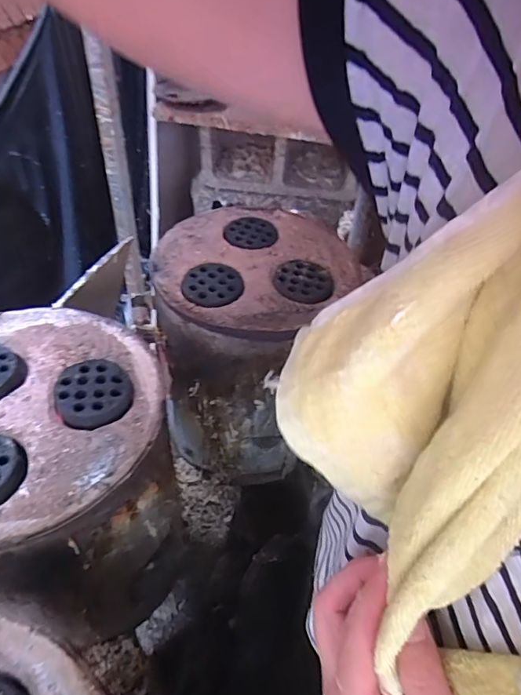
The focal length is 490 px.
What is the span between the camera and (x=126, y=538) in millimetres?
647

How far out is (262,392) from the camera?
857 mm

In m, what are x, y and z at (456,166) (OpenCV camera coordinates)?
(0.073, -0.068, 0.189)

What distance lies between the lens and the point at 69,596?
0.67m

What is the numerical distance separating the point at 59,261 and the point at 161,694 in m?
1.31

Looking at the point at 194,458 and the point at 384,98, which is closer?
the point at 384,98

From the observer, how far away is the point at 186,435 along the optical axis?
1023 millimetres

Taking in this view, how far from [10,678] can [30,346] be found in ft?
1.43

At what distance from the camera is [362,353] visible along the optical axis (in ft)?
0.62

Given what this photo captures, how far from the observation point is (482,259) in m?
0.16

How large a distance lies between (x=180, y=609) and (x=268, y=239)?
0.96 metres

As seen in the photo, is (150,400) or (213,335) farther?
(213,335)

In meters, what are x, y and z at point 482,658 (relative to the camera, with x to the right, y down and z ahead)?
(0.099, 0.140, 0.219)

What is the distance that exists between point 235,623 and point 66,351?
0.58m

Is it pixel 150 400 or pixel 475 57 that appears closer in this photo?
pixel 475 57

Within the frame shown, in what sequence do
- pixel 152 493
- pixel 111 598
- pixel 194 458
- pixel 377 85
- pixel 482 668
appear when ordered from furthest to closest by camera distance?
pixel 194 458
pixel 111 598
pixel 152 493
pixel 482 668
pixel 377 85

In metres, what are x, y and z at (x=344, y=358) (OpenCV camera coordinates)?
(0.034, 0.005, 0.200)

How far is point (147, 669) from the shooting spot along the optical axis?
0.83 metres

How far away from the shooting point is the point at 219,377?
2.749ft

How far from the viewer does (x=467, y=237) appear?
16.5 cm

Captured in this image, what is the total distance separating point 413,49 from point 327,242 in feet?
2.48

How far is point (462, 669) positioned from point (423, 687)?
0.02 meters

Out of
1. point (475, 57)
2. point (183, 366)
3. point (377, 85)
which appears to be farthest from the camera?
point (183, 366)
